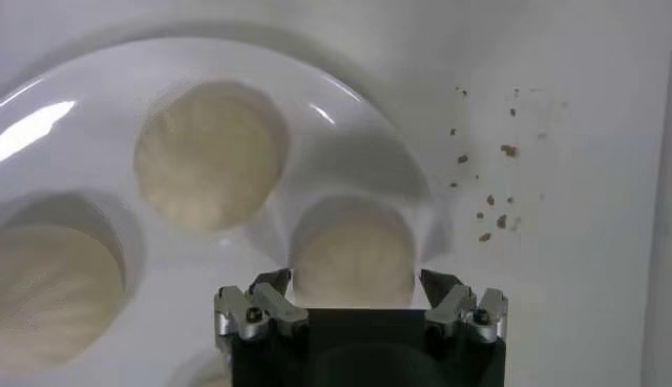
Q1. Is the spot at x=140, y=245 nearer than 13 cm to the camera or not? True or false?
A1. False.

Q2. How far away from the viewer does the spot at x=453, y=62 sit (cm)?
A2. Looking through the camera, the spot at x=453, y=62 is about 25.0 cm away.

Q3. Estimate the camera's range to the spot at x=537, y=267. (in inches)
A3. In this image, the depth of the spot at x=537, y=267 is roughly 10.9 in.

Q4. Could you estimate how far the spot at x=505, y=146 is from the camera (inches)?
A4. From where the picture was taken, the spot at x=505, y=146 is about 10.3 in away.

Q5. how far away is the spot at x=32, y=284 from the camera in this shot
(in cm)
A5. From the viewpoint of this photo, the spot at x=32, y=284 is 20.2 cm away.

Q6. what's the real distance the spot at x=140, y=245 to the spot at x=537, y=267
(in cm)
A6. The direct distance between the spot at x=140, y=245 and the spot at x=537, y=267 works out to 29.5 cm.

